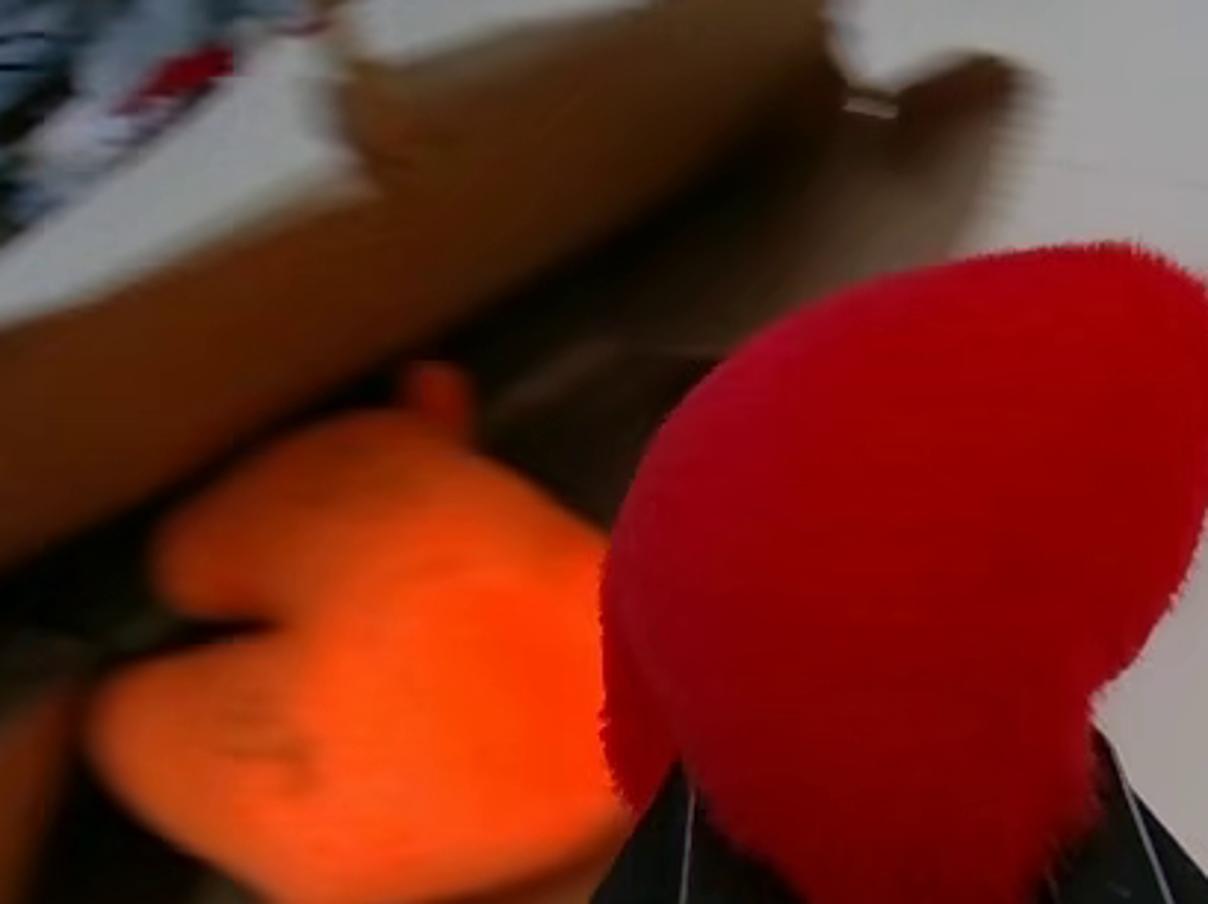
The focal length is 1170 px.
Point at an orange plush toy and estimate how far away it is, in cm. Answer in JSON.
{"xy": [382, 751], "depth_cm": 17.5}
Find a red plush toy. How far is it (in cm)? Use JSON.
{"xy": [902, 536], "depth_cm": 7.0}
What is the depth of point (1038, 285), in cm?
8.2
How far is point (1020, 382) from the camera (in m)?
0.074
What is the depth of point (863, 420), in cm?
7.4
